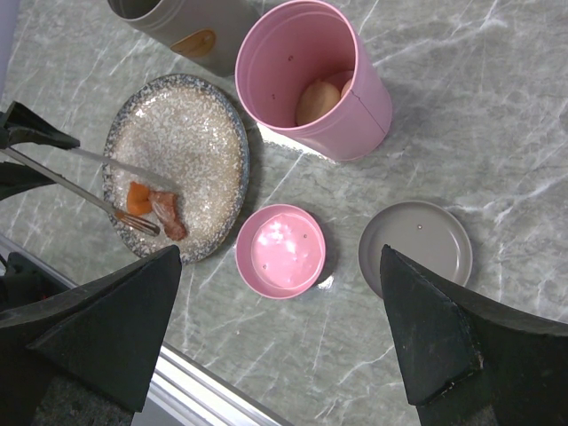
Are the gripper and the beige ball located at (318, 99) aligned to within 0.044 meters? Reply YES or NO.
NO
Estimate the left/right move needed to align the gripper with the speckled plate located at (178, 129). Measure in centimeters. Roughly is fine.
left: 16 centimeters
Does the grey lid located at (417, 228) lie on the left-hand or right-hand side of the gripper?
right
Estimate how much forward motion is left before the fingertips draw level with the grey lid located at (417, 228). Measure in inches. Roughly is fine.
about 6 inches
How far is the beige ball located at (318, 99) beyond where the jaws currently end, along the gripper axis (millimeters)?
about 256 millimeters
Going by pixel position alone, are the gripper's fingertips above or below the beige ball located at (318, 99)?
below
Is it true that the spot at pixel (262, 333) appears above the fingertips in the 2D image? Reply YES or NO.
NO
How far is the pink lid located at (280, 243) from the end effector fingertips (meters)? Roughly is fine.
about 0.29 meters
